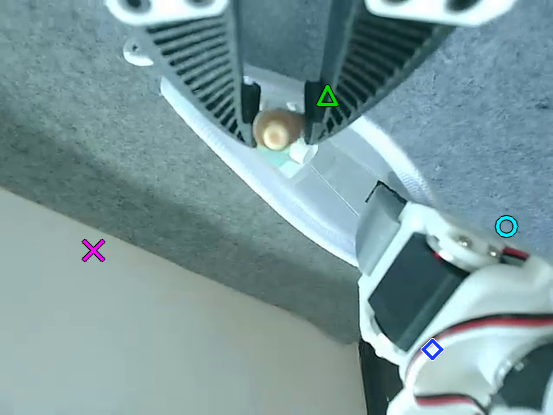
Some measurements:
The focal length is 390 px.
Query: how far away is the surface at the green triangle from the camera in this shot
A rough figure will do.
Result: 10cm.
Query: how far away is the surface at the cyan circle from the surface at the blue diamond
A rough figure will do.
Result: 41cm.
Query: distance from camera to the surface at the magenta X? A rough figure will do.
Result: 45cm.
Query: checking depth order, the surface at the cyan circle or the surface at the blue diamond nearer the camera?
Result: The surface at the blue diamond.
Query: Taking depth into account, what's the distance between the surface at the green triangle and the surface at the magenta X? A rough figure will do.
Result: 42cm.
